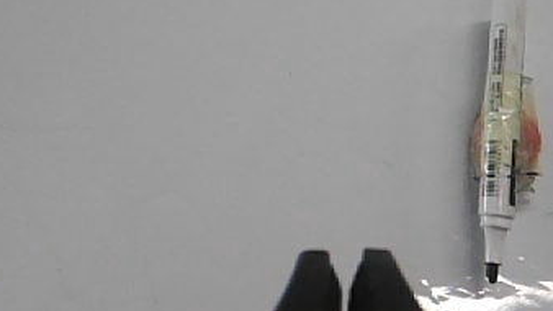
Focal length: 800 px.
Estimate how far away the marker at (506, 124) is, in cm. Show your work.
True size ≈ 1.6 cm
Edges: (481, 124), (520, 125)
Apparent size = sqrt((520 - 481)^2 + (125 - 124)^2) = 39 px
Distance = focal length * true size / apparent size = 800 * 1.6 / 39 = 32.8 cm
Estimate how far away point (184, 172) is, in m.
0.35
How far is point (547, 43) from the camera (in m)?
0.38
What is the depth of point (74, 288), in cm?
33.7
